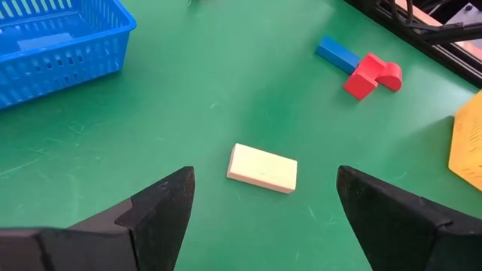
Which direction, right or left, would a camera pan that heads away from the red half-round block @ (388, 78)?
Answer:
left
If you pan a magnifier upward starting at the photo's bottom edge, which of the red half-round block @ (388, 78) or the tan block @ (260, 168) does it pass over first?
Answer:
the tan block
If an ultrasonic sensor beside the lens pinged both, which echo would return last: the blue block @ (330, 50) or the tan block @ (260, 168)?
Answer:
the blue block
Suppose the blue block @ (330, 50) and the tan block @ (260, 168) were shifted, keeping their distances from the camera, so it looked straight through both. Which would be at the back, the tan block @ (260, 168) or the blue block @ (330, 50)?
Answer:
the blue block
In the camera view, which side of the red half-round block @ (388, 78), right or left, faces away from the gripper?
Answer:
right
